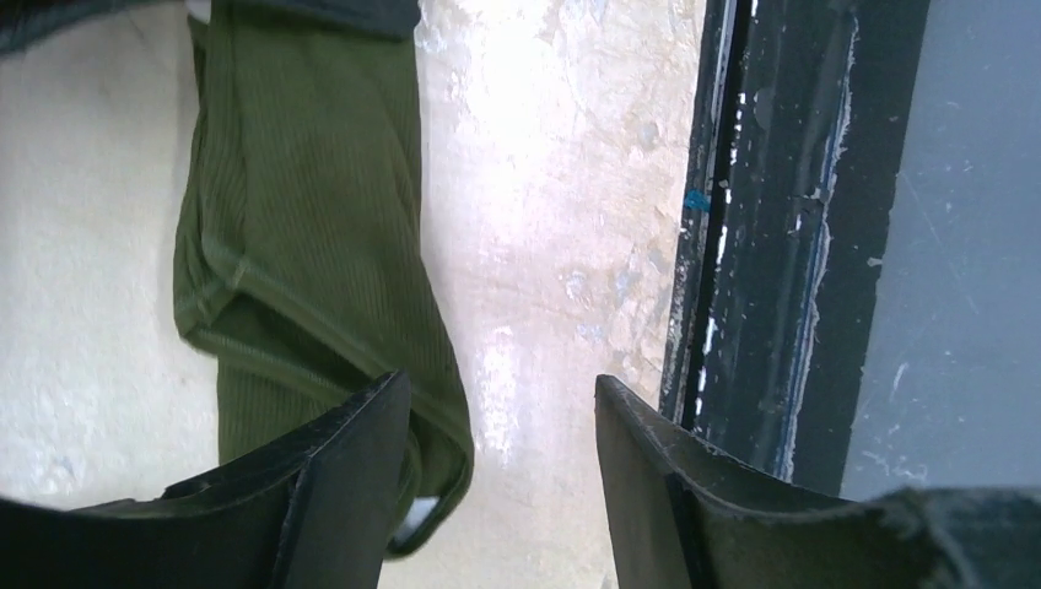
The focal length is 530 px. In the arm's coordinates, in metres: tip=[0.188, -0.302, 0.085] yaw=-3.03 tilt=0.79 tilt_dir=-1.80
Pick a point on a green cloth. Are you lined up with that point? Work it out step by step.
Green cloth: at (305, 303)
Going straight down, the gripper lands at: (450, 336)
Gap right in the picture ~ -0.053 m
Gap up in the picture ~ 0.019 m
Picture right, in the arm's axes = (cos(yaw), sin(yaw)) = (cos(-3.03), sin(-3.03)) = (-0.994, -0.111)
Picture up, in the arm's axes = (-sin(yaw), cos(yaw)) = (0.111, -0.994)
Move = gap right * picture right + gap up * picture up = -0.053 * (-0.994, -0.111) + 0.019 * (0.111, -0.994) = (0.055, -0.013) m
New position = tip + move = (0.188, -0.302) + (0.055, -0.013) = (0.243, -0.315) m
Length of the move = sqrt(0.055**2 + (-0.013)**2) = 0.057 m
Lined up (within 0.02 m)? 0.057 >= 0.02, so no
